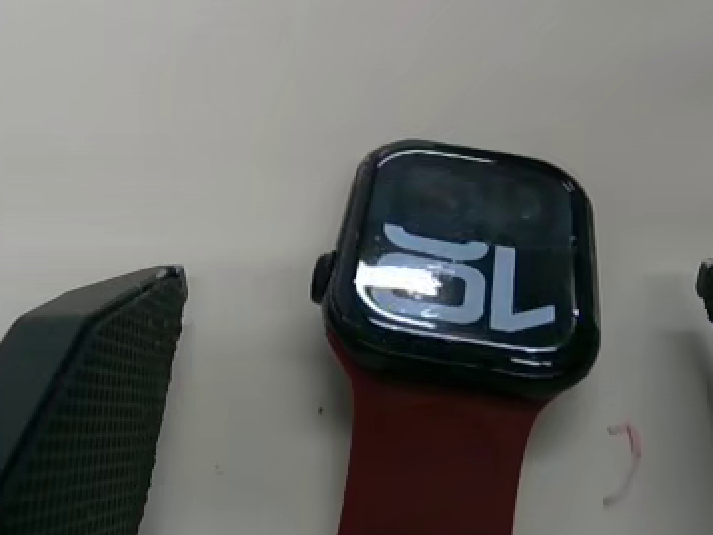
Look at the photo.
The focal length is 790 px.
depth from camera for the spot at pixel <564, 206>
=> The spot at pixel <564, 206> sits about 0.10 m away.
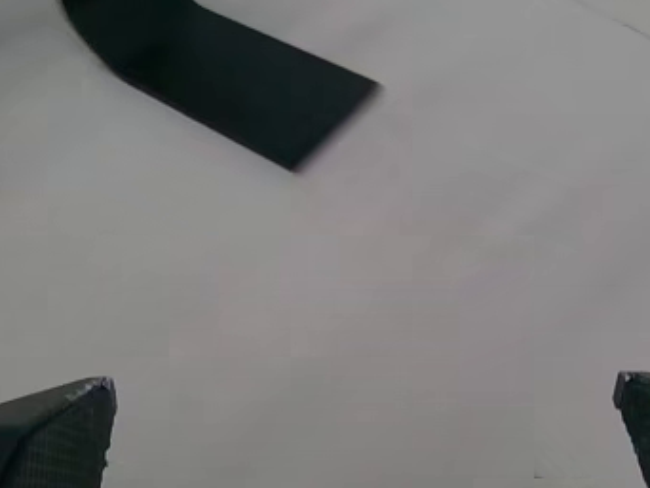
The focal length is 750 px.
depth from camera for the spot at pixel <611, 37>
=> The spot at pixel <611, 37> sits about 0.32 m away.
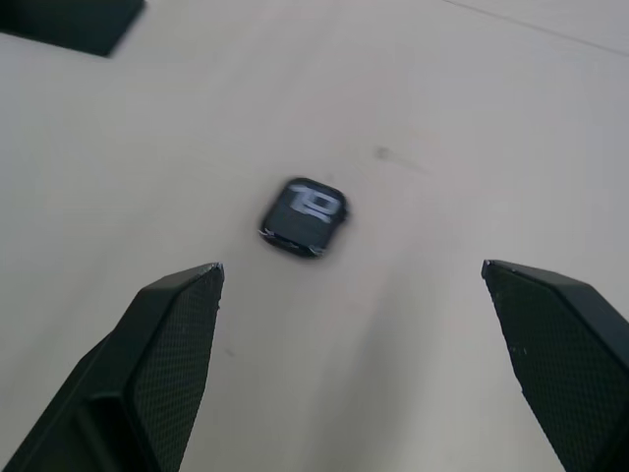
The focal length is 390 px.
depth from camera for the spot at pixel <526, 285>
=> The spot at pixel <526, 285> sits about 0.08 m away.
